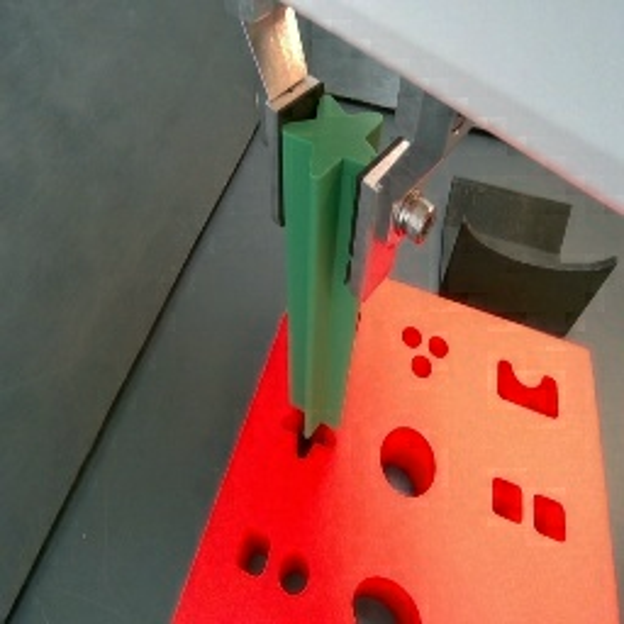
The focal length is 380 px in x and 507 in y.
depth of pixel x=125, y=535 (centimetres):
27.0
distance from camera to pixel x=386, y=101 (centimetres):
51.9
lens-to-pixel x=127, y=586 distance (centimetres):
25.5
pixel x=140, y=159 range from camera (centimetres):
38.3
